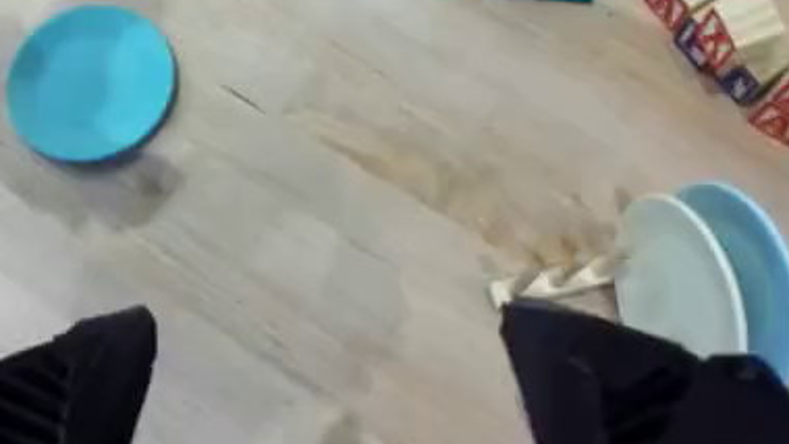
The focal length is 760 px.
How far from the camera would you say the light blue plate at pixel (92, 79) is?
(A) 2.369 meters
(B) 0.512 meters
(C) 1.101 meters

(B)

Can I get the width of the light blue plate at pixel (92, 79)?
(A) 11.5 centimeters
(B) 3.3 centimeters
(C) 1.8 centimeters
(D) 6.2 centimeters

(A)

